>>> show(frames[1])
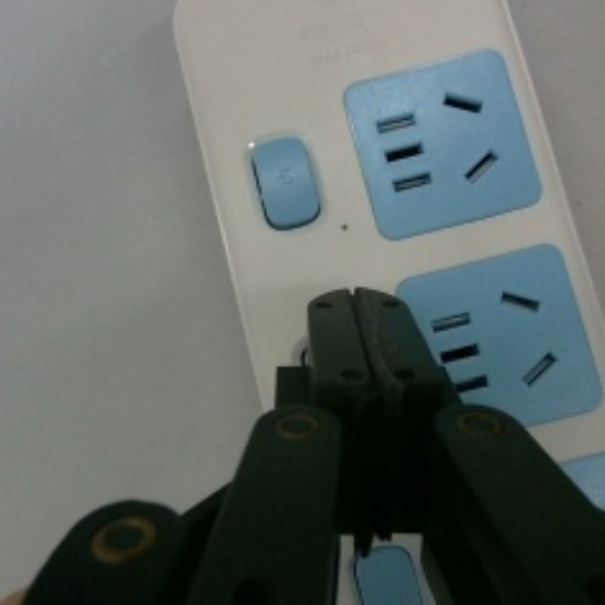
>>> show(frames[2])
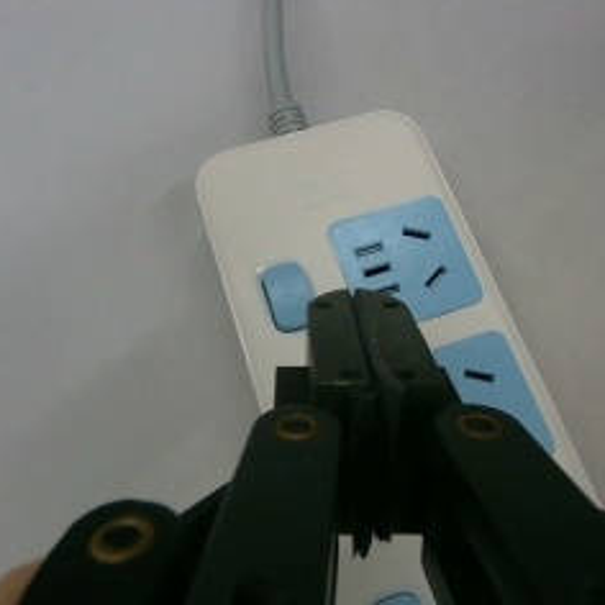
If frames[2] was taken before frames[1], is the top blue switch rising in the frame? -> yes
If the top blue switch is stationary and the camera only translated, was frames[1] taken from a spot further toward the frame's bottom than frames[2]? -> yes
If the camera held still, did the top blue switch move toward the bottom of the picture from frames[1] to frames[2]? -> yes
